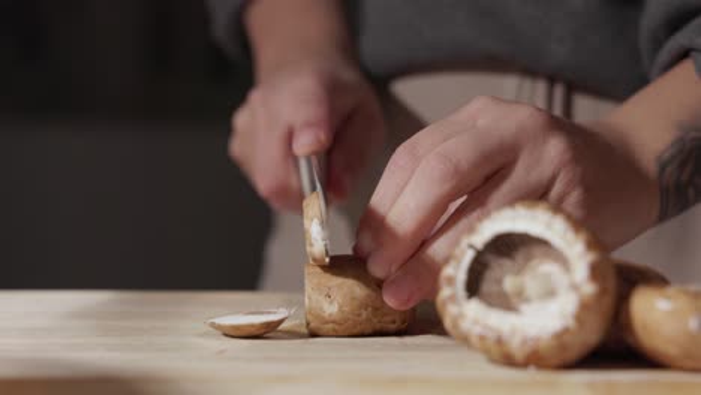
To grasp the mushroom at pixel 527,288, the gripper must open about 6.1 centimetres.
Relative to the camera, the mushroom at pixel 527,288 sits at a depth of 57.8 centimetres.
